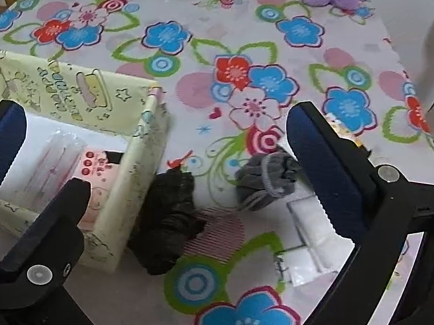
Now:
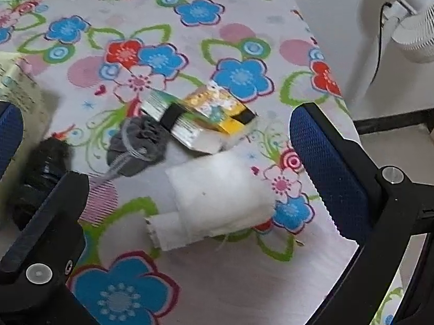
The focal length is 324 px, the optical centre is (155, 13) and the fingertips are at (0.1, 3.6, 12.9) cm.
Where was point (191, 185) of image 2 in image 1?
[324, 224]
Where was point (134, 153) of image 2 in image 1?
[272, 192]
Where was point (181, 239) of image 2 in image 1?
[309, 274]
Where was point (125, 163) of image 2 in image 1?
[258, 201]
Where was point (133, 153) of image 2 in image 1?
[271, 192]
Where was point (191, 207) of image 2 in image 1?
[324, 244]
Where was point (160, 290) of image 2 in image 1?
[284, 322]
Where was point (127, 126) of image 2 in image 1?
[267, 165]
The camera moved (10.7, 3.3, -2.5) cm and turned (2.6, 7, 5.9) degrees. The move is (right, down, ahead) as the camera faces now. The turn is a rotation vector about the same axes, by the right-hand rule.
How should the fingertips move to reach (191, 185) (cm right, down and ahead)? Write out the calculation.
Same point in image 1: (324, 224)
Lens distortion: too large to triangulate
Estimated depth ≈ 23.7 cm
Right of the camera ≈ 3.0 cm
Down from the camera ≈ 14.1 cm
From the fingertips = (right, down, depth) - fingertips = (3.0, 14.1, 23.7) - (0.1, 3.6, 12.9) = (2.9, 10.5, 10.8) cm
Between the fingers? no
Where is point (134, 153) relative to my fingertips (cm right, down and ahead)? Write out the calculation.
Same point in image 1: (272, 192)
Lens distortion: too large to triangulate
Estimated depth ≈ 26.4 cm
Right of the camera ≈ -1.8 cm
Down from the camera ≈ 12.2 cm
From the fingertips = (right, down, depth) - fingertips = (-1.8, 12.2, 26.4) - (0.1, 3.6, 12.9) = (-1.9, 8.6, 13.5) cm
Between the fingers? no
